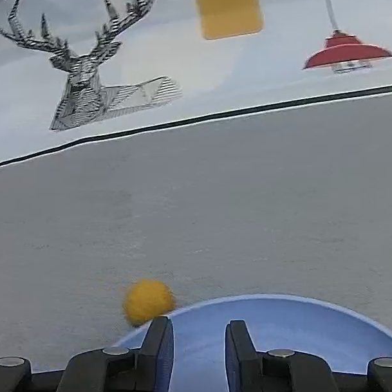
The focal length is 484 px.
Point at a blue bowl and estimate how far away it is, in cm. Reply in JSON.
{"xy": [268, 321], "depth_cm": 23.7}
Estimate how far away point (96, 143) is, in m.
0.392
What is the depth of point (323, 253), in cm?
27.5
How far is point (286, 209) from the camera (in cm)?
30.3
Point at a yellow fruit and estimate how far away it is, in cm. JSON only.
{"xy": [148, 299], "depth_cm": 26.5}
